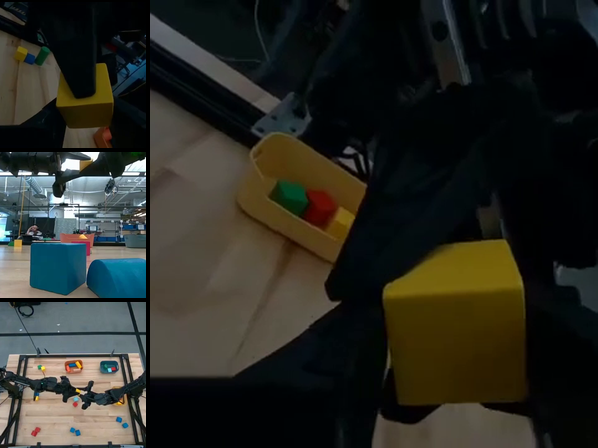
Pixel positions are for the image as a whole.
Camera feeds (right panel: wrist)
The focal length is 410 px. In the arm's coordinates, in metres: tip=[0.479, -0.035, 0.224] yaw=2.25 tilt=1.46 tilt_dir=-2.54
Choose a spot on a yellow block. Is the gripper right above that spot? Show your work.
Yellow block: at (454, 321)
Spot straight below the gripper: (454, 298)
Error right in the image ~ -0.008 m
Error up in the image ~ -0.022 m
Image right, in the arm's axes = (cos(yaw), sin(yaw)) = (cos(2.25), sin(2.25)) = (-0.628, 0.778)
Image up, in the arm's axes = (-sin(yaw), cos(yaw)) = (-0.778, -0.628)
Move = error right * image right + error up * image up = -0.008 * (-0.628, 0.778) + (-0.022) * (-0.778, -0.628) = (0.022, 0.008) m
New position = tip + move = (0.479, -0.035) + (0.022, 0.008) = (0.501, -0.027) m
Distance to move = sqrt(0.022**2 + 0.008**2) = 0.023 m
Lined up (within 0.02 m)? 0.023 >= 0.02, so no
